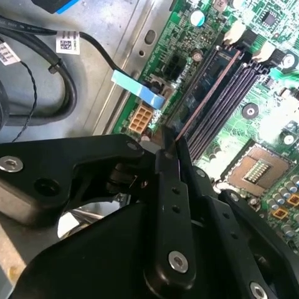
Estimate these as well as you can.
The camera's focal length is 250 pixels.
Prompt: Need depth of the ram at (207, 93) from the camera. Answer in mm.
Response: The ram at (207, 93) sits about 160 millimetres away.

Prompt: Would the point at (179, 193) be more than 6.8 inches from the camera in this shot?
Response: nope

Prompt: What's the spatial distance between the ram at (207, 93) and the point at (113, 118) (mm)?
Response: Just about 72 millimetres.

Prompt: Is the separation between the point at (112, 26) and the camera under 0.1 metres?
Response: nope

